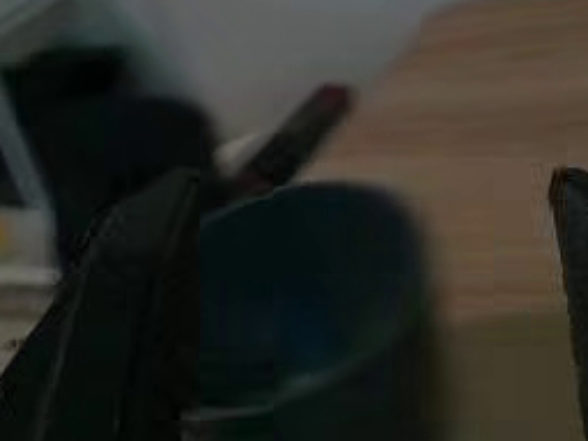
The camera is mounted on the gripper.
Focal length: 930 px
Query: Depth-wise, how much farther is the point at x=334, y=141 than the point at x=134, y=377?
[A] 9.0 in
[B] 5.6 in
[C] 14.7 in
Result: [C] 14.7 in
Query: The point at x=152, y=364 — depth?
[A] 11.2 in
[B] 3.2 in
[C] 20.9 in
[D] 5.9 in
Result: [B] 3.2 in
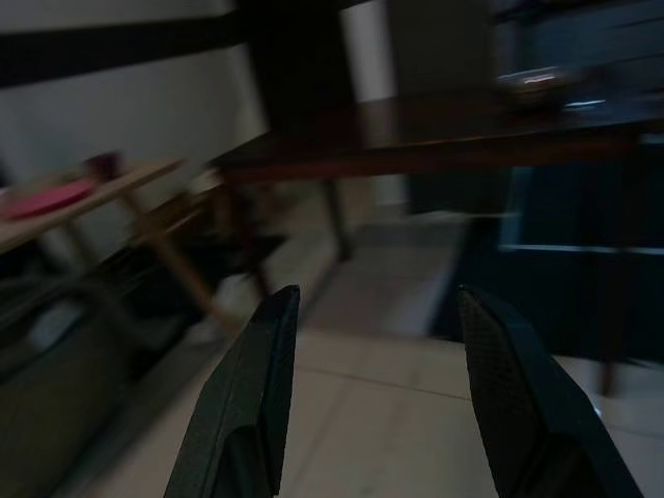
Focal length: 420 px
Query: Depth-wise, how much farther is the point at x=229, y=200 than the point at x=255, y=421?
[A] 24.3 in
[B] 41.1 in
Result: [B] 41.1 in
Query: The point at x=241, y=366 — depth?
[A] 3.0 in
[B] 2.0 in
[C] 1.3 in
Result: [A] 3.0 in
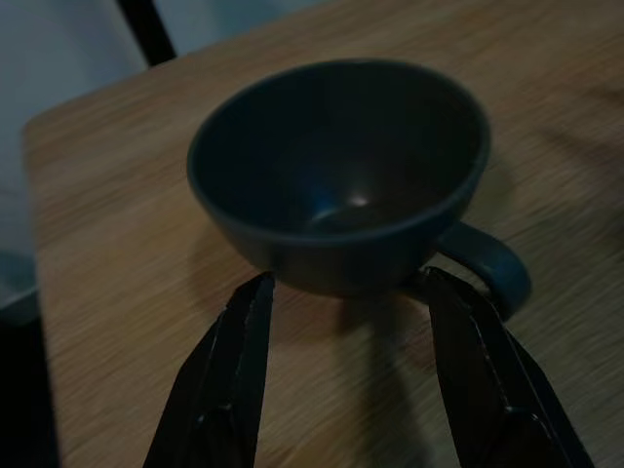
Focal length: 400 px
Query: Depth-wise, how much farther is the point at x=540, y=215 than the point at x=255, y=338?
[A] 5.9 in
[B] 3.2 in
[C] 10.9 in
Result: [B] 3.2 in
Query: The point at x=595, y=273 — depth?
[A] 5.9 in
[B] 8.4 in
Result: [A] 5.9 in
